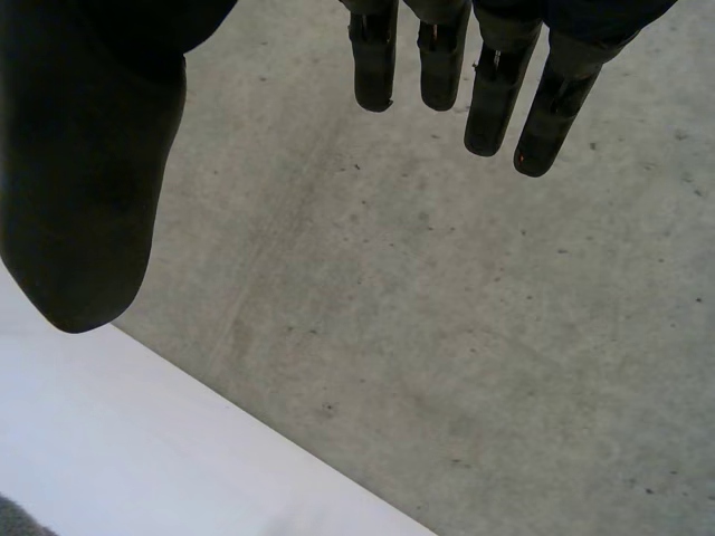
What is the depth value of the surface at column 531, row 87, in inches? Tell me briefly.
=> Along the camera's viewing axis, the surface at column 531, row 87 is 25.2 inches out.
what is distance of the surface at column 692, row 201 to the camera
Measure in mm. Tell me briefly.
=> The distance between the lens and the surface at column 692, row 201 is 585 millimetres.
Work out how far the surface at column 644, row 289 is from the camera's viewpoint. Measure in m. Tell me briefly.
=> Along the camera's viewing axis, the surface at column 644, row 289 is 0.594 metres out.
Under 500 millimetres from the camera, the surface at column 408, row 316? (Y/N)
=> N
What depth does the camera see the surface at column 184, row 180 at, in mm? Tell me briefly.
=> The surface at column 184, row 180 lies at roughly 745 millimetres from the camera.
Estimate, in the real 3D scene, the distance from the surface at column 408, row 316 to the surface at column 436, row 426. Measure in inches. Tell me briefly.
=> Straight-line distance, the surface at column 408, row 316 to the surface at column 436, row 426: 6.5 inches.
